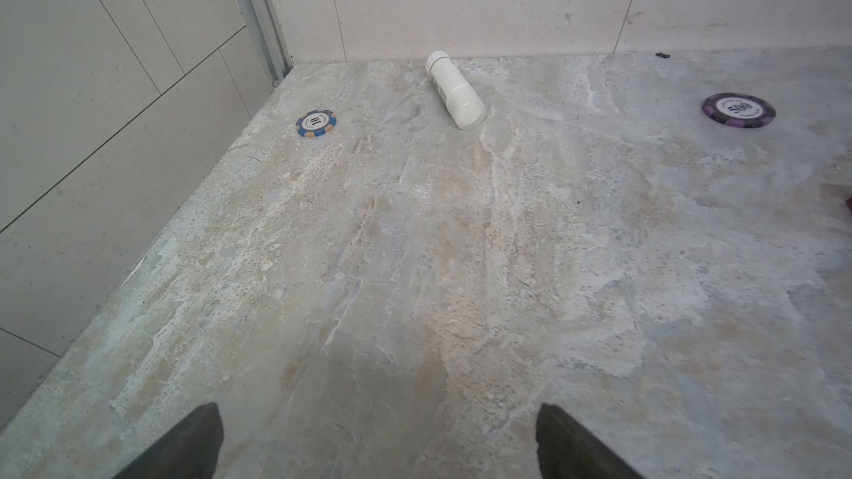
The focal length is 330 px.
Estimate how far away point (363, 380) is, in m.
0.166
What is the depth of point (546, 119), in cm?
27.1
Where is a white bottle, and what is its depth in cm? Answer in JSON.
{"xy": [463, 104], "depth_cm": 27.2}
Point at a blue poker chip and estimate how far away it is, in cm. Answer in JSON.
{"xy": [318, 122], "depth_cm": 32.6}
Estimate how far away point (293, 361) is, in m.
0.178
